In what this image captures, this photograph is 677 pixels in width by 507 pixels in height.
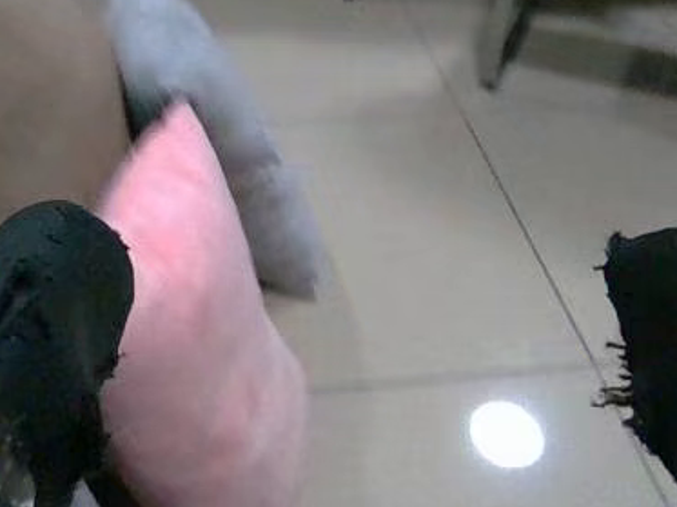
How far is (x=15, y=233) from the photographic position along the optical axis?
0.267 ft

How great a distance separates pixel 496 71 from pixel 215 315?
3.032 ft

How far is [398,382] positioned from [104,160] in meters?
0.426

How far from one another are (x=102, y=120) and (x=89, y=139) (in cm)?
3.6

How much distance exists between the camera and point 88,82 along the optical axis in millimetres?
639

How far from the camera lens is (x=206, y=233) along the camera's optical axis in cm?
56.6

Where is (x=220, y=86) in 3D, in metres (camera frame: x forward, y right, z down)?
(0.728, -0.119, -0.167)

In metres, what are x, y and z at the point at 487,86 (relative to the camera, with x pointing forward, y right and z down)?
(1.340, 0.270, -0.304)

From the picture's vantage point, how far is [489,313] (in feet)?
3.083

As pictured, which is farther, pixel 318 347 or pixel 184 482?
pixel 318 347

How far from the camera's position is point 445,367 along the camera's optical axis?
87.9cm

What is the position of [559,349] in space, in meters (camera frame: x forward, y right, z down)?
(0.906, 0.262, 0.113)

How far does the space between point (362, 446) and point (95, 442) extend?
0.748 meters

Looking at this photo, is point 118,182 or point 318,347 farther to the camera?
point 318,347

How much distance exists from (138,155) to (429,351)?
17.27 inches

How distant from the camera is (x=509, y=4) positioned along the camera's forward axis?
1.219m

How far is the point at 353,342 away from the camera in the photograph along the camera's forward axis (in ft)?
2.948

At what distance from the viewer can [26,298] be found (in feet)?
0.232

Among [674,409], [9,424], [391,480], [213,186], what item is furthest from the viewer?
[391,480]

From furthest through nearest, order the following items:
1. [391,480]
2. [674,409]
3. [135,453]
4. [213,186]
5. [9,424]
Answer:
[391,480] → [213,186] → [135,453] → [674,409] → [9,424]

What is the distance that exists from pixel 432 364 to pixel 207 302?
0.408 metres

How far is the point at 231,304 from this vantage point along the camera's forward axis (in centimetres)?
57.9

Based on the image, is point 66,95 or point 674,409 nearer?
point 674,409
